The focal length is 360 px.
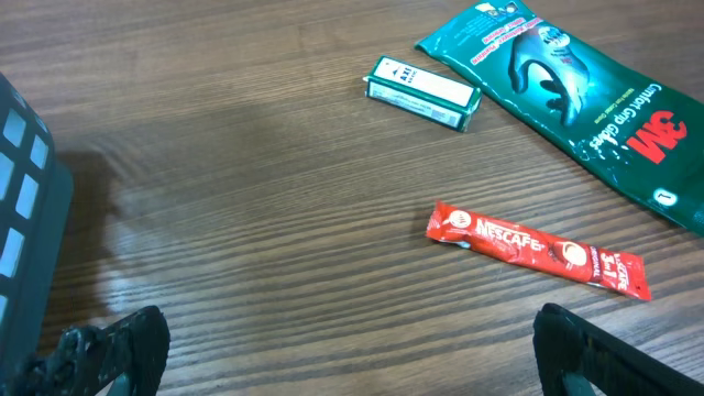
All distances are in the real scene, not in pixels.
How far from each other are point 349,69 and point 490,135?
14.5 centimetres

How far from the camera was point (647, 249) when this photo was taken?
0.260 m

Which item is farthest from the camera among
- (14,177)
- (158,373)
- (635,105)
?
(635,105)

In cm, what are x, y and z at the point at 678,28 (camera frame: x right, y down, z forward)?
(35.8, -18.9, 39.1)

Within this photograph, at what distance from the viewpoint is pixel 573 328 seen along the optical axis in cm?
7.7

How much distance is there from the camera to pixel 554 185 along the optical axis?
28.5 cm

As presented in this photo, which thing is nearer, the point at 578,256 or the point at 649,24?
the point at 578,256

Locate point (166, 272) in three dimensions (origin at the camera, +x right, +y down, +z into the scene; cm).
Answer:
(-12.8, 5.0, 24.3)

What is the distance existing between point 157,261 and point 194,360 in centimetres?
7.4

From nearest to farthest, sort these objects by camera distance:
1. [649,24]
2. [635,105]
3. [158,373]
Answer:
1. [158,373]
2. [635,105]
3. [649,24]

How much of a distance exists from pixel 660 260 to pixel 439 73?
23.4cm

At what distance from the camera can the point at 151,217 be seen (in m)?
0.263

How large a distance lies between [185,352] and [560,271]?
0.251 m

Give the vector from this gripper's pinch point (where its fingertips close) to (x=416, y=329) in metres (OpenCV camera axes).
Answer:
(0.041, 0.050, 0.134)

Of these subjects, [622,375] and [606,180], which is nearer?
[622,375]

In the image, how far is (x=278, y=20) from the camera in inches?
14.88

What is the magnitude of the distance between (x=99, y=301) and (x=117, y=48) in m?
0.257

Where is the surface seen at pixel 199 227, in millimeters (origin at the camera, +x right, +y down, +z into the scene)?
(-113, 20, 260)

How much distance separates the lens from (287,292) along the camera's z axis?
23.9 cm

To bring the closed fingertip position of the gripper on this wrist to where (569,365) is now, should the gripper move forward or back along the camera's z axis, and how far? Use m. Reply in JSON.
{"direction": "back", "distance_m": 0.020}

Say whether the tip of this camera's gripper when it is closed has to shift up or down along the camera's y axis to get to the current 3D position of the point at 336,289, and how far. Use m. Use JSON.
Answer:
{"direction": "down", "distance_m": 0.027}

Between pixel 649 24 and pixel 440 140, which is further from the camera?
pixel 649 24

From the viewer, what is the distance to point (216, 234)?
257 millimetres

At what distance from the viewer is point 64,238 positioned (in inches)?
9.93

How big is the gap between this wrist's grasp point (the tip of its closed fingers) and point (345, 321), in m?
0.143

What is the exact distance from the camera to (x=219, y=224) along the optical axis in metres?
0.261

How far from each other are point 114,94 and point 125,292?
191mm
